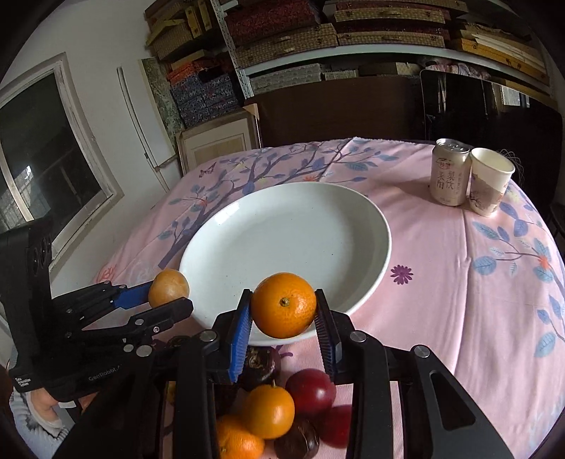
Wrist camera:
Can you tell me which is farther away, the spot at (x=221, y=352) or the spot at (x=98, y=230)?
Comparing the spot at (x=221, y=352) with the spot at (x=98, y=230), the object at greater depth is the spot at (x=98, y=230).
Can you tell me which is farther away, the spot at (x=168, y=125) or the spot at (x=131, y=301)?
Comparing the spot at (x=168, y=125) with the spot at (x=131, y=301), the object at greater depth is the spot at (x=168, y=125).
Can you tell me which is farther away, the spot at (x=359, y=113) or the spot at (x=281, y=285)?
Comparing the spot at (x=359, y=113) with the spot at (x=281, y=285), the object at greater depth is the spot at (x=359, y=113).
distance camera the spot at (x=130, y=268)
Looking through the camera, the spot at (x=130, y=268) is about 0.341 meters away.
